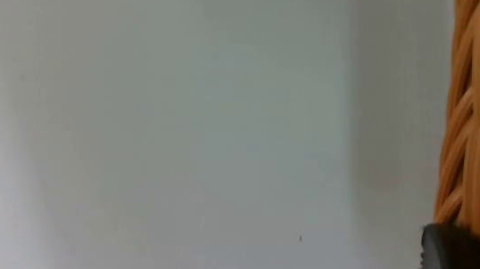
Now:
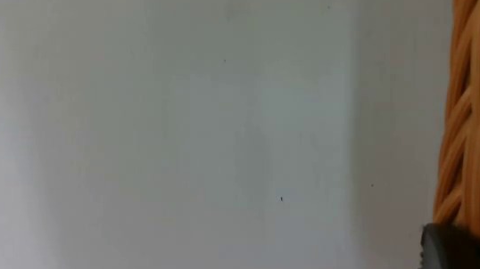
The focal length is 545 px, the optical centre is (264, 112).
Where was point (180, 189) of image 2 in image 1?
[212, 238]
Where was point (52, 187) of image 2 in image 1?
[108, 243]
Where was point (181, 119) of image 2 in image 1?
[210, 180]
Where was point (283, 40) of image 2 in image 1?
[291, 108]
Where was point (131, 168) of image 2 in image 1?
[171, 223]
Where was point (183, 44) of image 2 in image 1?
[208, 120]
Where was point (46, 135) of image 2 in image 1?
[103, 201]
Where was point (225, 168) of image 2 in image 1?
[249, 219]
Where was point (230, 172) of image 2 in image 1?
[254, 221]
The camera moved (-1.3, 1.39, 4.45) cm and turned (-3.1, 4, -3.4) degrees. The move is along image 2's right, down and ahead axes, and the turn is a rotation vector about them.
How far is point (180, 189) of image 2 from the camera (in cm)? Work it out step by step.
Same point in image 1: (212, 238)
Lens distortion: small
Corrected for the turn = (212, 238) rotated by (3.1, -4, 3.4) degrees = (168, 204)
Parallax in y = 204 - 189 = 15 px
Pixels from centre = 204 - 112 = 92 px
Depth = (focal length × move down - pixels from centre × move ahead) / parallax = (545 × 1.39 - 92 × 4.45) / 15 = (757.55 - 409.4) / 15 = 348.15 / 15 = 23.2 cm
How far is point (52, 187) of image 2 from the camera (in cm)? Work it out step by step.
Same point in image 1: (108, 243)
Lens distortion: small
Corrected for the turn = (108, 243) rotated by (3.1, -4, 3.4) degrees = (61, 204)
Parallax in y = 204 - 187 = 17 px
Pixels from centre = 204 - 112 = 92 px
Depth = (focal length × move down - pixels from centre × move ahead) / parallax = (545 × 1.39 - 92 × 4.45) / 17 = (757.55 - 409.4) / 17 = 348.15 / 17 = 20.5 cm
